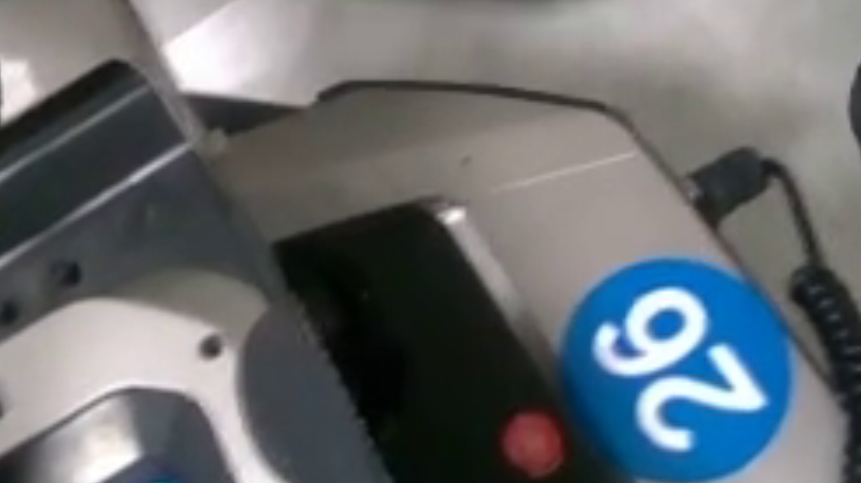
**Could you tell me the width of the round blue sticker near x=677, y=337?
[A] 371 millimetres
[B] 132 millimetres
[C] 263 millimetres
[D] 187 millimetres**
[B] 132 millimetres

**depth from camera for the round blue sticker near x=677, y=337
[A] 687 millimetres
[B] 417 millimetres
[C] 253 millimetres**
[A] 687 millimetres

